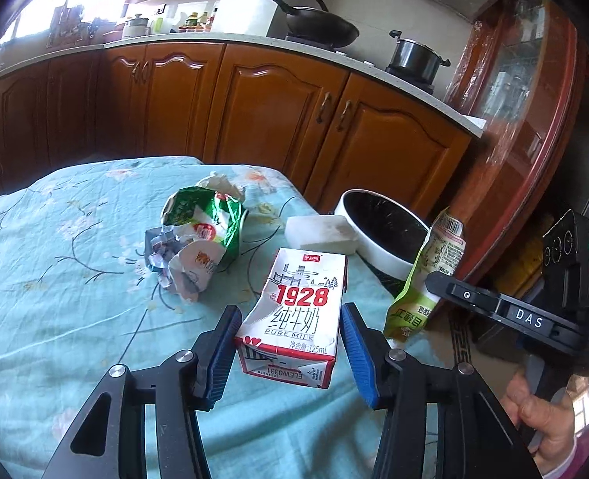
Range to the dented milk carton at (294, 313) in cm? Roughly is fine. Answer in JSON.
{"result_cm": 11}
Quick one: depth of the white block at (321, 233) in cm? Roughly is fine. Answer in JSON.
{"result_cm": 31}
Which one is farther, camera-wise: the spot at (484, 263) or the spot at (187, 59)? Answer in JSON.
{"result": "spot at (187, 59)"}
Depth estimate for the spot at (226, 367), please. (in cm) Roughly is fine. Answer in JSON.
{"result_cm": 8}
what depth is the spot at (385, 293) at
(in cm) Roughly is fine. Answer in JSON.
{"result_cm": 31}
